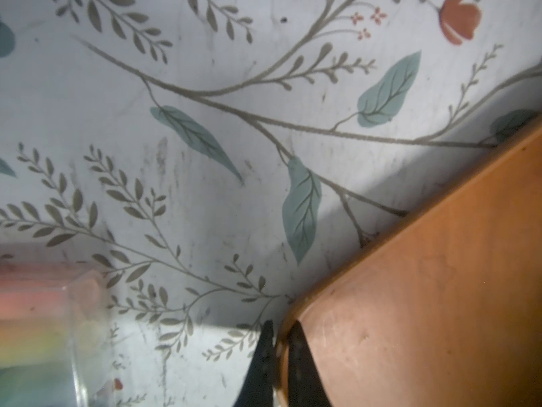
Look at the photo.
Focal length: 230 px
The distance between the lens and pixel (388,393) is 4.0 inches.
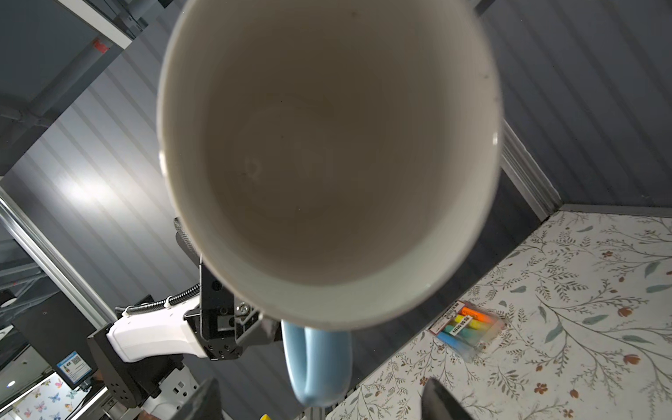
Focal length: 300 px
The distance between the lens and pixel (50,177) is 27.3 inches.
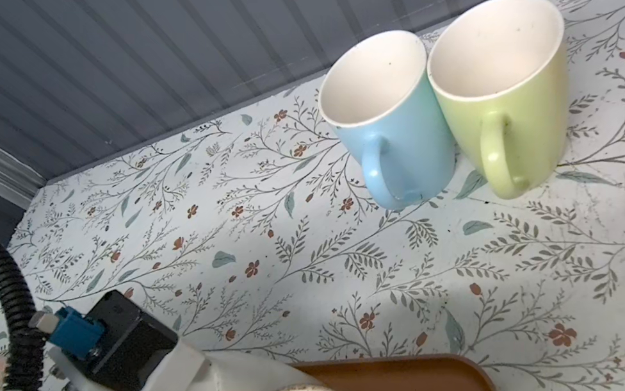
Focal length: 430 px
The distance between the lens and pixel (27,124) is 30.3 inches.
